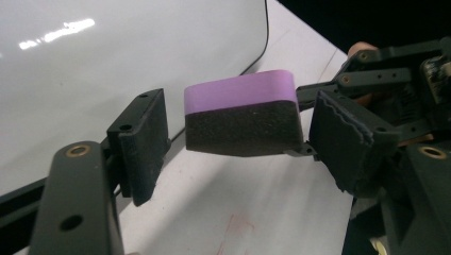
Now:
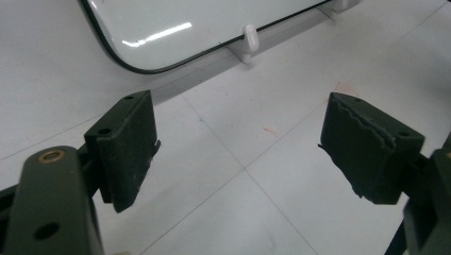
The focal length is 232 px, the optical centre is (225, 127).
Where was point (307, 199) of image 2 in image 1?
out of view
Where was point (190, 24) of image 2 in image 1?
out of view
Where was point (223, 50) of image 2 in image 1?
hidden
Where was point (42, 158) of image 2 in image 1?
on the gripper
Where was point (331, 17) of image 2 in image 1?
hidden
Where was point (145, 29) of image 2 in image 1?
out of view
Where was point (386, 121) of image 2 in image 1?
on the gripper
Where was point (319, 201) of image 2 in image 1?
out of view
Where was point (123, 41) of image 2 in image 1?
out of view
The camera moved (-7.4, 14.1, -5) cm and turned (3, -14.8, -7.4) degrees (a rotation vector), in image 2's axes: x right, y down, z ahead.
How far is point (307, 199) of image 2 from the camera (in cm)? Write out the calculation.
Same point in image 1: out of view, so can't triangulate
Depth ≈ 17.1 cm
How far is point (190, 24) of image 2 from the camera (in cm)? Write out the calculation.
Same point in image 1: out of view, so can't triangulate
Depth ≈ 16.8 cm
